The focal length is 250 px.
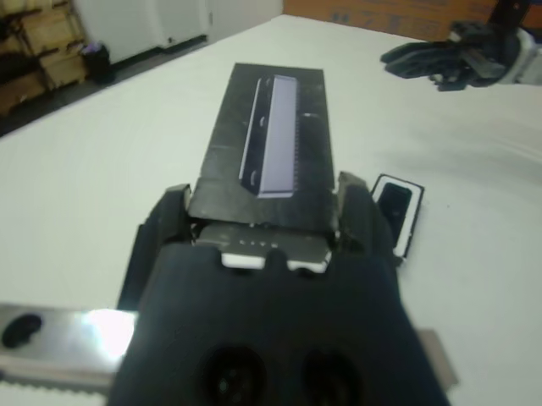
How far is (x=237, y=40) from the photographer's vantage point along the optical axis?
71.2 centimetres

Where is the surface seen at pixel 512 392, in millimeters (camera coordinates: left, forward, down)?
(-184, 166, 135)

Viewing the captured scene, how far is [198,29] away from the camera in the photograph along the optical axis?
227.2cm

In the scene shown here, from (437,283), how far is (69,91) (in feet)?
7.531

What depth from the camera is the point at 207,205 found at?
8.7cm

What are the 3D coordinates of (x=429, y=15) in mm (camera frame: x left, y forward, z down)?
(-488, 685, -531)

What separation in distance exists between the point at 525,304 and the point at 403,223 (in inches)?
4.63

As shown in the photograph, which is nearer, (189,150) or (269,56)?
(189,150)

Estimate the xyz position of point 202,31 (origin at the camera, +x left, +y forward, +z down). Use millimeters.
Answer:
(492, 2304, -1599)

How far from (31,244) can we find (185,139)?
0.225 meters

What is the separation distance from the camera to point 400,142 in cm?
37.9

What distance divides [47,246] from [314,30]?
907 millimetres

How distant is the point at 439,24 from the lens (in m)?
0.684

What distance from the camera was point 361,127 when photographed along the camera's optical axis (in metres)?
0.412

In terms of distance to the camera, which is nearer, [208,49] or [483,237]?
[483,237]

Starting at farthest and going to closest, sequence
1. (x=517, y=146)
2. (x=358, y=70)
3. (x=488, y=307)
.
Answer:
(x=358, y=70), (x=517, y=146), (x=488, y=307)

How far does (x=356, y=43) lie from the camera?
0.713 metres

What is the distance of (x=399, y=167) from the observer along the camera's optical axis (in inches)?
13.38

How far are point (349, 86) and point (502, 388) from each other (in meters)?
0.516

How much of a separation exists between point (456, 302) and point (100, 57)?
236.1cm

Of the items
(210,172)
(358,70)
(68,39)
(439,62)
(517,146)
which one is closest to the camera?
(210,172)

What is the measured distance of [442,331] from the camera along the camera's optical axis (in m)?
0.200

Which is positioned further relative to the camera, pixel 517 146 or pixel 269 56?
pixel 269 56
